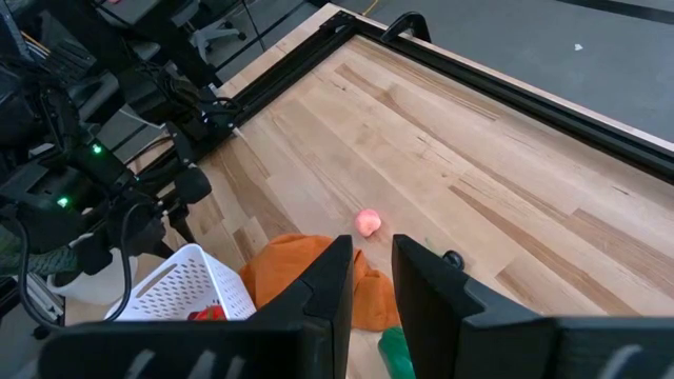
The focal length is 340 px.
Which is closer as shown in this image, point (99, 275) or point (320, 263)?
point (320, 263)

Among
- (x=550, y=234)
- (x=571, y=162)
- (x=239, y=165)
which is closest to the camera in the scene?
(x=550, y=234)

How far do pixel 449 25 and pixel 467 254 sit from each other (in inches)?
79.91

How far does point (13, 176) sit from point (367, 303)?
1.254 feet

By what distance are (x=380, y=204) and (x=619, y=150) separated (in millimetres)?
268

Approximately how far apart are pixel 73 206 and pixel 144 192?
97mm

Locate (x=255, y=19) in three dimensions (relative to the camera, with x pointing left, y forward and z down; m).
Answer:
(0.784, 3.020, -1.515)

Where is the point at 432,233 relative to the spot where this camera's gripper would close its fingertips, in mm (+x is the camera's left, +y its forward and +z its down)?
(-93, 290, 32)

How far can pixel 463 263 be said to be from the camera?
356 mm

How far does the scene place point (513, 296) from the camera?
33.1 centimetres

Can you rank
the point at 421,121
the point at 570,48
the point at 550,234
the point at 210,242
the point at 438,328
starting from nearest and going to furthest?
the point at 438,328 → the point at 550,234 → the point at 421,121 → the point at 210,242 → the point at 570,48

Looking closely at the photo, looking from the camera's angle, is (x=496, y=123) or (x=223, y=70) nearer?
(x=496, y=123)

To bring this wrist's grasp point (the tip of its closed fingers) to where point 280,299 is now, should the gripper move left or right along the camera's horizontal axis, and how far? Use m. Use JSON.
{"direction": "left", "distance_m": 0.023}

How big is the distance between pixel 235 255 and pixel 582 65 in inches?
67.37

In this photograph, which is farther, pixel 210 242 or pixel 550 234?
pixel 210 242

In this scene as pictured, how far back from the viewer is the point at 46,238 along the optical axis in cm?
36.0

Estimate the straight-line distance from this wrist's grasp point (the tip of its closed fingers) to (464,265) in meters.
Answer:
0.289

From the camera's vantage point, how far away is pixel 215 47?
9.874 feet

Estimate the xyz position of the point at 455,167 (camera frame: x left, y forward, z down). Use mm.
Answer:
(-143, 435, -28)

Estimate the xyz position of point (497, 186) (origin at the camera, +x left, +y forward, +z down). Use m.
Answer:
(-0.181, 0.399, -0.003)

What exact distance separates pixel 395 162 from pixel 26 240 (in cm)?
42.8

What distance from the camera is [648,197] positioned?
0.331 metres

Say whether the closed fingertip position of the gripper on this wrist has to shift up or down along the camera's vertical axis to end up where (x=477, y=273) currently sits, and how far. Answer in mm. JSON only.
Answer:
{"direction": "down", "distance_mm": 69}

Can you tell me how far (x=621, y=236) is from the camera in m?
0.323

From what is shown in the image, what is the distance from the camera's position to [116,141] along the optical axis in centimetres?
275.4

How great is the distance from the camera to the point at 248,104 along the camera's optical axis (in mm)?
686

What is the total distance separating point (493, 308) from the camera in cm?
6.0
